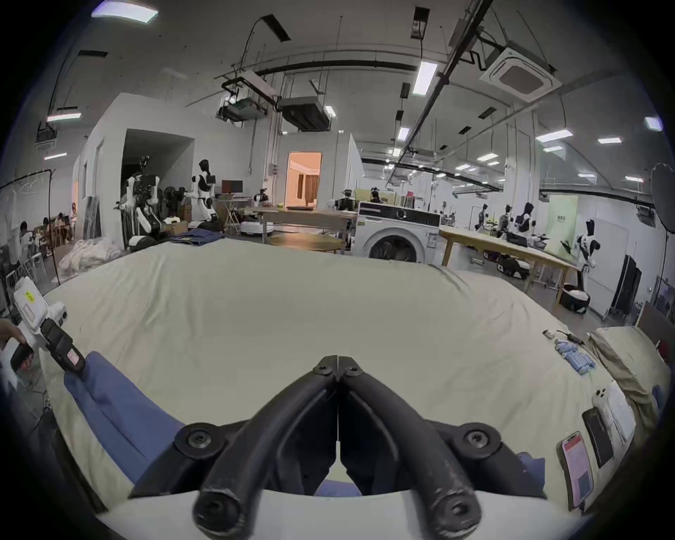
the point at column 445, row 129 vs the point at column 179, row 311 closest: the point at column 179, row 311
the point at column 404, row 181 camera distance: 7.3 m
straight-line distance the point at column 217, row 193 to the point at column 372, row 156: 6.5 m
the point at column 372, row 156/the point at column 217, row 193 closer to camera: the point at column 217, row 193
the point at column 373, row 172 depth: 7.7 m
